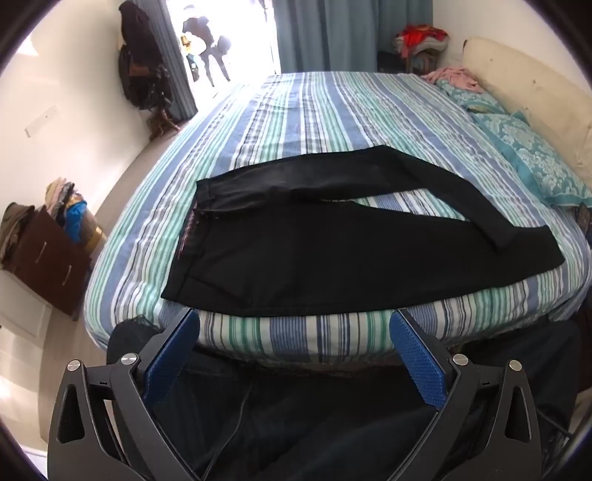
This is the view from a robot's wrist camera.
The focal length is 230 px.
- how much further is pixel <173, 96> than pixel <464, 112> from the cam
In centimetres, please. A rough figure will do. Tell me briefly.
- Approximately 104 centimeters.
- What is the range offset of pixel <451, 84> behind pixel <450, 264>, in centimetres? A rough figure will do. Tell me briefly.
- Roughly 60 centimeters farther from the camera.
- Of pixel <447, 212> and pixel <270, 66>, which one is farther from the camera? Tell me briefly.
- Pixel <270, 66>.
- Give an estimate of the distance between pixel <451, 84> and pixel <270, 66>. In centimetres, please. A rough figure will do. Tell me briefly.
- ~208 centimeters
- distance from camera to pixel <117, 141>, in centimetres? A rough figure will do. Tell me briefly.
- Roughly 153 centimeters.
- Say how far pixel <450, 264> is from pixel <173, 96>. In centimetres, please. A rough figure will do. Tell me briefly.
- Somewhere around 266 centimeters.
